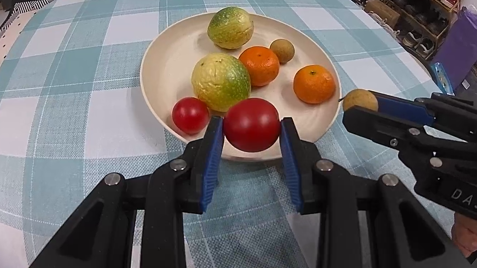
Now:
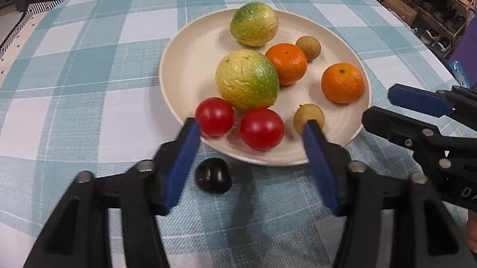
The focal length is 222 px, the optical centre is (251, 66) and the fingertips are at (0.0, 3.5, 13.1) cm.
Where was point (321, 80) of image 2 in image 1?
[293, 81]
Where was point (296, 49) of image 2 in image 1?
[268, 52]
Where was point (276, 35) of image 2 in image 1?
[252, 38]
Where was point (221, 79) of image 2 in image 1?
[197, 81]
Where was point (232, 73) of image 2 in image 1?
[206, 76]
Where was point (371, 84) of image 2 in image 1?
[343, 85]
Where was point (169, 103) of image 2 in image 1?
[148, 103]
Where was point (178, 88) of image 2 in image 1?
[158, 89]
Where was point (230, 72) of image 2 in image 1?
[204, 75]
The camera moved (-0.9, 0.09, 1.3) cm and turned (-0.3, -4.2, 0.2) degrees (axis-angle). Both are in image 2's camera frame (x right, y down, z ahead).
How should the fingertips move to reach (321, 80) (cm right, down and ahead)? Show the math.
Same point in image 1: (293, 81)
Lens distortion: too large to triangulate
Estimated depth ≈ 21.9 cm
Right of the camera ≈ 7.3 cm
Down from the camera ≈ 1.5 cm
Offset = (right, down, depth) − fingertips = (7.3, 1.5, 21.9) − (0.0, 3.5, 13.1) = (7.3, -2.0, 8.8) cm
Between the fingers? no
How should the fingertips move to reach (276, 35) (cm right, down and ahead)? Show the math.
Same point in image 1: (252, 38)
Lens distortion: small
With the camera's turn undone = (252, 38) rotated by (0.3, 4.2, -0.2) degrees = (268, 37)
Disparity in x = 268 − 276 = -8 px, too small to triangulate
Estimated depth ≈ 27.6 cm
Right of the camera = (x − centre x) × depth / focal length = (276 − 251) × 27.6 / 222 = 3.1 cm
Down from the camera = (y − centre y) × depth / focal length = (35 − 66) × 27.6 / 222 = -3.9 cm
Offset = (right, down, depth) − fingertips = (3.1, -3.9, 27.6) − (0.0, 3.5, 13.1) = (3.1, -7.4, 14.5) cm
Between the fingers? no
